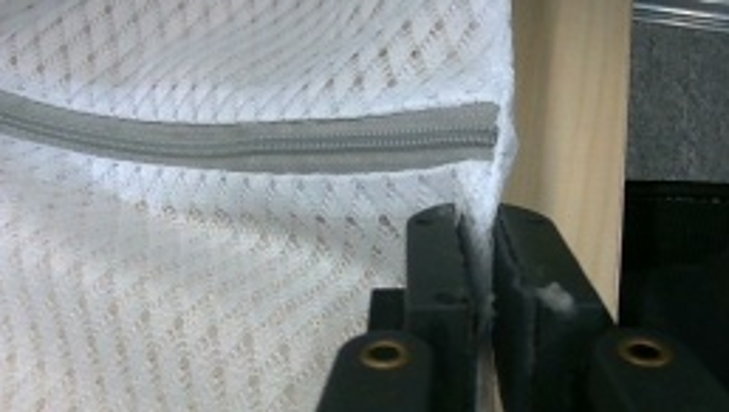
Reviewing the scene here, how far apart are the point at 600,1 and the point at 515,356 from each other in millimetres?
139

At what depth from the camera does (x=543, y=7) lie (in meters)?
0.177

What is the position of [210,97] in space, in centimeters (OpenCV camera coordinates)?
(-3.8, -2.7, 15.8)

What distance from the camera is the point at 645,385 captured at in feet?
0.190

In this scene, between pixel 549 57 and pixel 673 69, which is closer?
pixel 549 57

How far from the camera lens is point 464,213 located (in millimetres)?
104

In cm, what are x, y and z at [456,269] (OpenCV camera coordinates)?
(1.2, 0.8, 8.1)

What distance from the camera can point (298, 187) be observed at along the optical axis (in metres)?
0.133

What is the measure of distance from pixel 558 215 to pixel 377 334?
82 mm

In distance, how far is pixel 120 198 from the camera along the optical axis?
15.2 cm

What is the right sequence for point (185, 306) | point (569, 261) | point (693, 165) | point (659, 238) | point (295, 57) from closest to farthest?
point (569, 261) < point (185, 306) < point (295, 57) < point (659, 238) < point (693, 165)

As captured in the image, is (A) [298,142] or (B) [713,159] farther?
(B) [713,159]

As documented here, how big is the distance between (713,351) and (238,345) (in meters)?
0.133

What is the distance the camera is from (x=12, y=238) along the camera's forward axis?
0.143 metres

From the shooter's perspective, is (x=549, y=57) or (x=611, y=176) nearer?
(x=611, y=176)

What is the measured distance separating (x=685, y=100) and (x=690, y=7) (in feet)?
0.619

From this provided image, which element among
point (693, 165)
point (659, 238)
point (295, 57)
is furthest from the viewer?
point (693, 165)

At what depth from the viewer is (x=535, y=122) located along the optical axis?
0.154 metres

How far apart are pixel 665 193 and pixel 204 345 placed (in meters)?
0.230

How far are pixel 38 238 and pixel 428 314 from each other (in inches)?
4.11

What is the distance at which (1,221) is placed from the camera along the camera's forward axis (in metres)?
0.145

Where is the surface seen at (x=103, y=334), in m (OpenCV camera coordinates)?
(-0.051, 0.025, 0.125)

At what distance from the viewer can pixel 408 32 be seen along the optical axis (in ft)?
0.482
